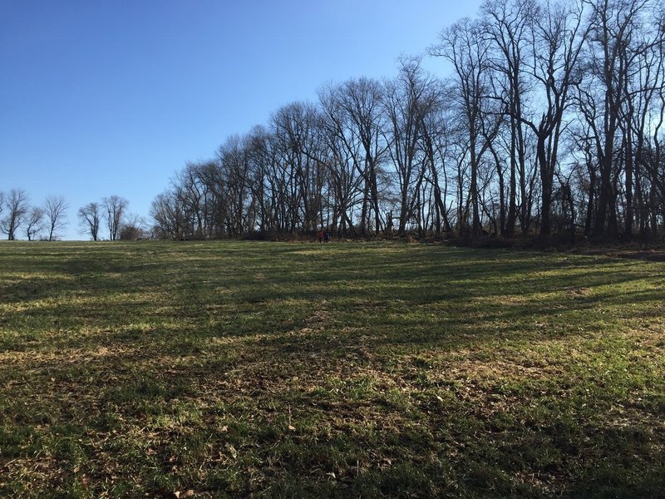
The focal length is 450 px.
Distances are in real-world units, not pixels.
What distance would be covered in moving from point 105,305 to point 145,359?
498 cm

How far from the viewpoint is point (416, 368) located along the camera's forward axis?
6.32 meters

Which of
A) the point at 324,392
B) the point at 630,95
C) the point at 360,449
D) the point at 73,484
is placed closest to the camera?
the point at 73,484

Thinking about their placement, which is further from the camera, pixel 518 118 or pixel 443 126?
pixel 443 126

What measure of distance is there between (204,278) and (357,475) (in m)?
13.1

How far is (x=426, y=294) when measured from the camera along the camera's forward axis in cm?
1284

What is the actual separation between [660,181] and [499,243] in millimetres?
9804

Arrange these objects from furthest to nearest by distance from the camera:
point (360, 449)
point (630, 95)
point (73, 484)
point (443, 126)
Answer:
point (443, 126), point (630, 95), point (360, 449), point (73, 484)

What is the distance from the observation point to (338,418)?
4676 mm

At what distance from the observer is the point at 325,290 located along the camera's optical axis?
13547 mm

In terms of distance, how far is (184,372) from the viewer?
6.08m

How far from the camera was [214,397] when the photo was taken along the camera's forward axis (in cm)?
521

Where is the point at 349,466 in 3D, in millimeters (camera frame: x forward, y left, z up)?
(3756, -143, -1830)

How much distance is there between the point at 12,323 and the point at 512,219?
3611 centimetres

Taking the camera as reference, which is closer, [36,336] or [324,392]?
[324,392]

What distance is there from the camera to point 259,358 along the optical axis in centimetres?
675

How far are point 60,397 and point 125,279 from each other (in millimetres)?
11114

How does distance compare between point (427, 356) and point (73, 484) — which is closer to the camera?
point (73, 484)

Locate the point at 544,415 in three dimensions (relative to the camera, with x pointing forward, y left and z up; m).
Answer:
(4.78, -2.27, -1.78)

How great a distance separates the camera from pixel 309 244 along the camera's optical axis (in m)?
35.8

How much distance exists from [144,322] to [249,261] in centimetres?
1271

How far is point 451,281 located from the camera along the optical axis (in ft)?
50.5

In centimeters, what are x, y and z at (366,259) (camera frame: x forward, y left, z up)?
(2289, -173, -49)
